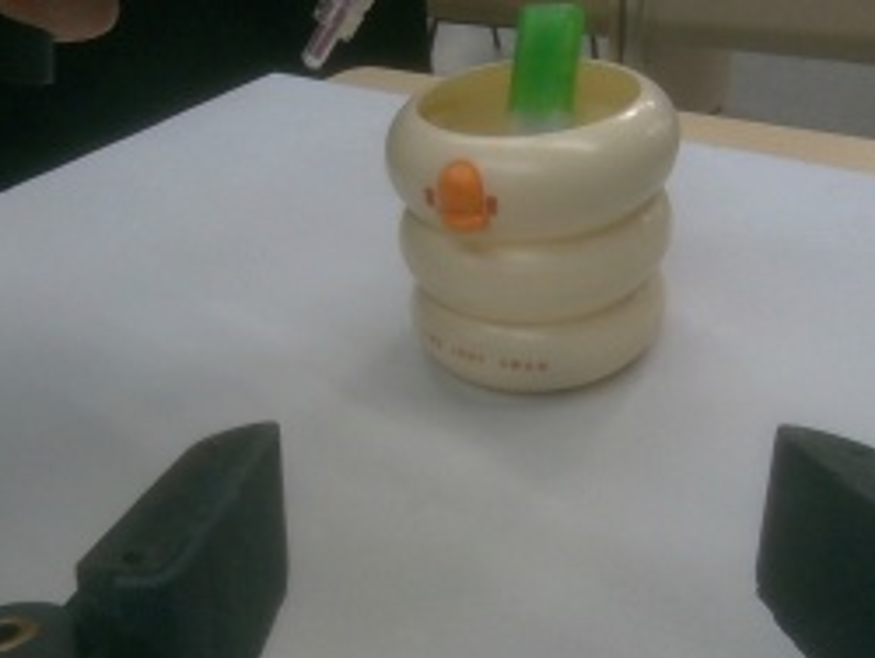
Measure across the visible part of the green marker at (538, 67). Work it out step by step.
Real size ≈ 2.2 cm
Edges: (516, 64), (575, 72)
Size in pixels = √((575 - 516)² + (72 - 64)²) = 60 px
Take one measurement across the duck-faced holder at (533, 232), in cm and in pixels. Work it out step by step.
Real size ≈ 9.4 cm
Edges: (404, 227), (670, 227)
Size in pixels = 670 - 404 = 266 px
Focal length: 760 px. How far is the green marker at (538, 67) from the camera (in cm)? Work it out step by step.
Distance = focal length × real size / size in pixels = 760 × 2.2 / 60 = 27.9 cm
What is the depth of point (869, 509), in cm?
7.9
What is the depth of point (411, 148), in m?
0.250
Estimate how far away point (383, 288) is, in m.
0.366
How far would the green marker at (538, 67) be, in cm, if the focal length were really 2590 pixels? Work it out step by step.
Distance = focal length × real size / size in pixels = 2590 × 2.2 / 60 = 95.0 cm
